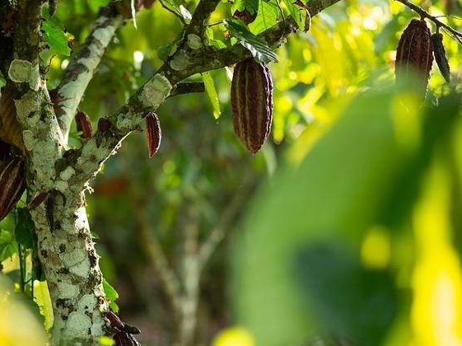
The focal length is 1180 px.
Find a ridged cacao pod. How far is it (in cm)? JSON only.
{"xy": [252, 103], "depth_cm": 218.6}
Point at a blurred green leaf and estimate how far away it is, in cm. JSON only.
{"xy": [251, 41], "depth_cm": 201.2}
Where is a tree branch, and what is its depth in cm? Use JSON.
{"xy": [86, 64], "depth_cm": 244.1}
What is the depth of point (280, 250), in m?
1.161
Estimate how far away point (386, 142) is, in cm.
116.3
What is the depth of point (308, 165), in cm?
116.0
